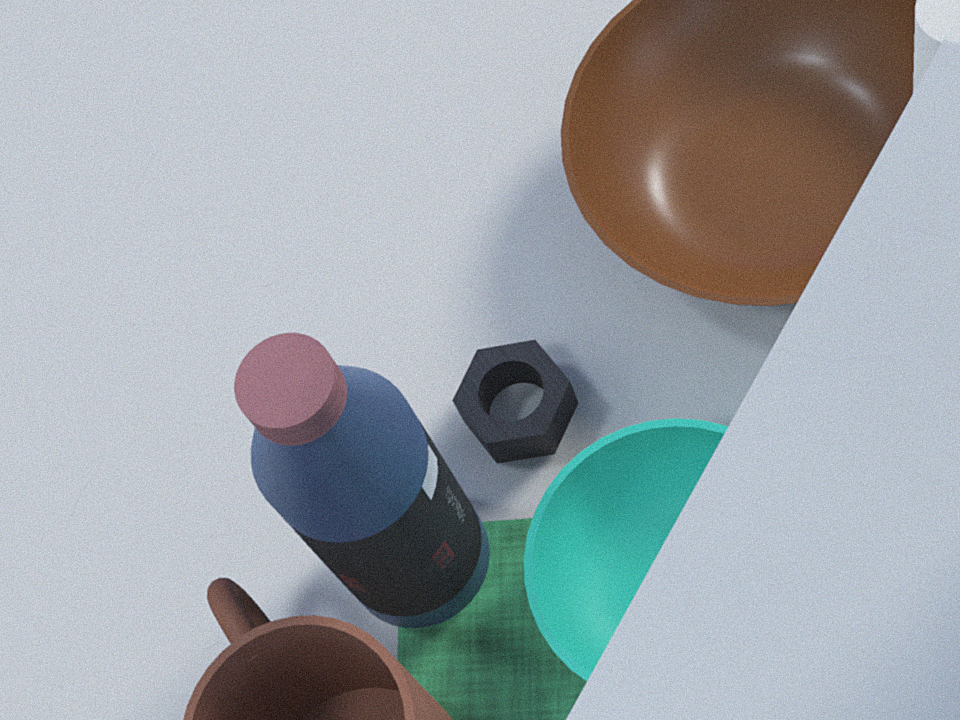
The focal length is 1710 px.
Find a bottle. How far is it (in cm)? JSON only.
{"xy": [361, 482], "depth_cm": 51.2}
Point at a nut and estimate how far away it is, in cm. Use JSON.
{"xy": [503, 374], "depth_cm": 64.3}
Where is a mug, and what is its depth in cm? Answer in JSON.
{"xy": [301, 669], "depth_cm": 57.7}
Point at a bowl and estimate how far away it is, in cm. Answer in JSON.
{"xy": [733, 135], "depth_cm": 67.4}
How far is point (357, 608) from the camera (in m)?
0.628
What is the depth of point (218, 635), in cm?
63.5
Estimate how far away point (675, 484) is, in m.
0.612
